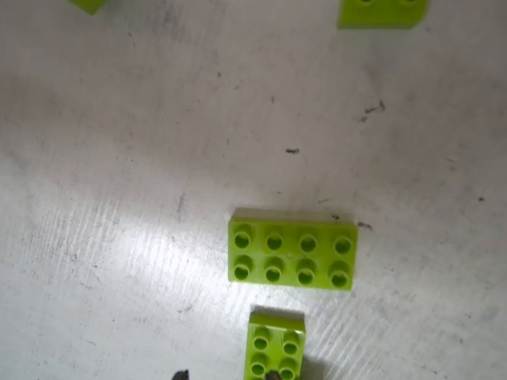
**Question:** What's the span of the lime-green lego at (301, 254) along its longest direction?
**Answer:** About 6.4 centimetres

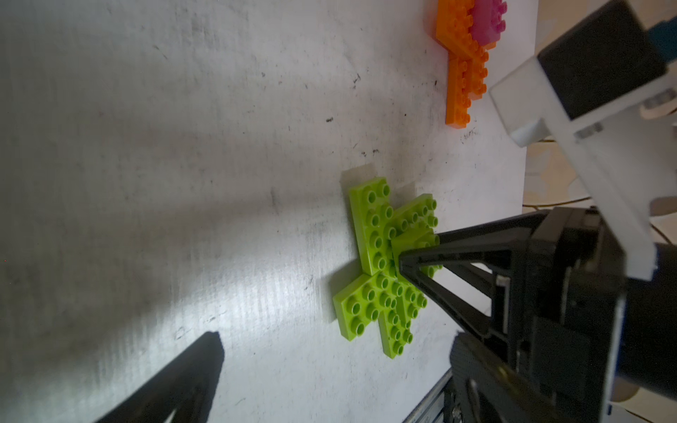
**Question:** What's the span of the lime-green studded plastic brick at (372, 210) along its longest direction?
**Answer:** About 6.4 centimetres

